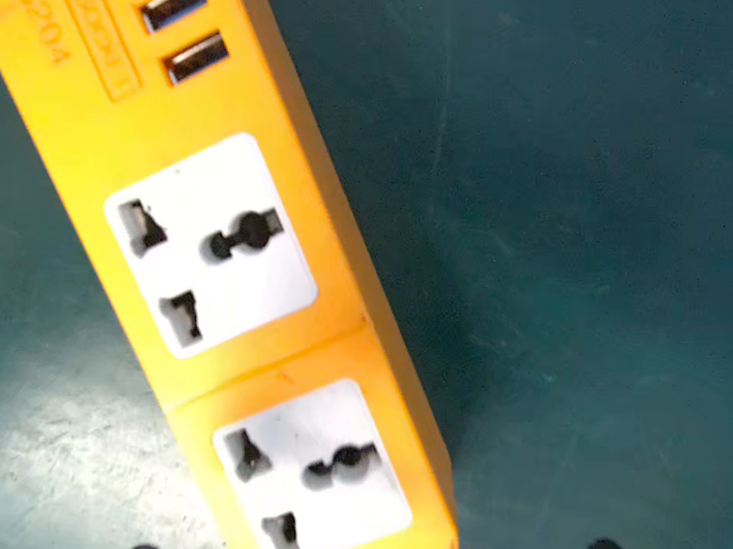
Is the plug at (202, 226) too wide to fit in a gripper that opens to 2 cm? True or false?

True

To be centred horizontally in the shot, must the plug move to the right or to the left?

right

